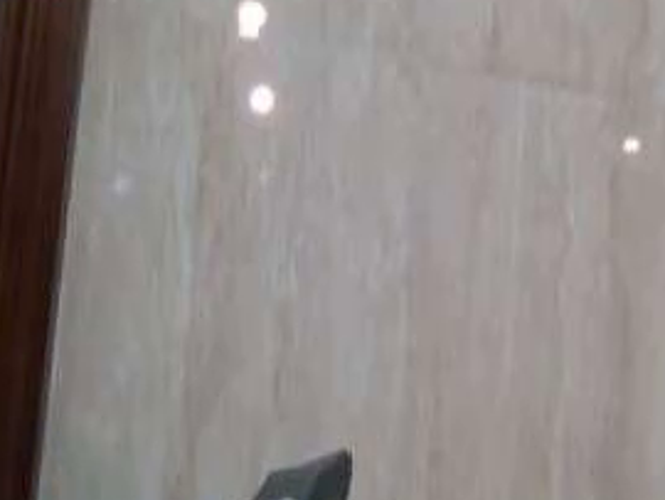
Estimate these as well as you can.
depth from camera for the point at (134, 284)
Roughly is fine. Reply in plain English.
61 centimetres.
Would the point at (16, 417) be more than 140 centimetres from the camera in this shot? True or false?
false
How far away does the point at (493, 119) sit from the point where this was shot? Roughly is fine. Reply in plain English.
63 centimetres, roughly.
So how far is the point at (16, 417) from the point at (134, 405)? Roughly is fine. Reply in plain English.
Around 7 centimetres, point to point.
